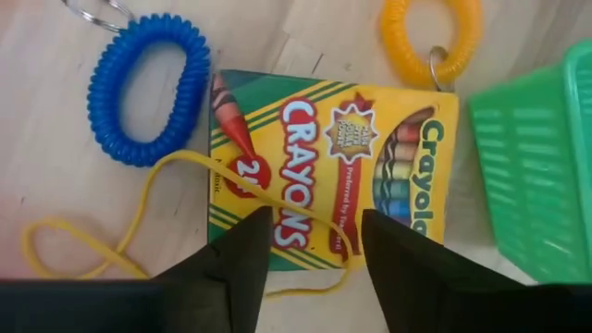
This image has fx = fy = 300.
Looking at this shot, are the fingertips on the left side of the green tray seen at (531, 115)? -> Yes
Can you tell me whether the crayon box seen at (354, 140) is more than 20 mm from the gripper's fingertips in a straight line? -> Yes
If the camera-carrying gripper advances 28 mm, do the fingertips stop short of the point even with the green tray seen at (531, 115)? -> No
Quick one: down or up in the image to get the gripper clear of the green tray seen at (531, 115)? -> Down
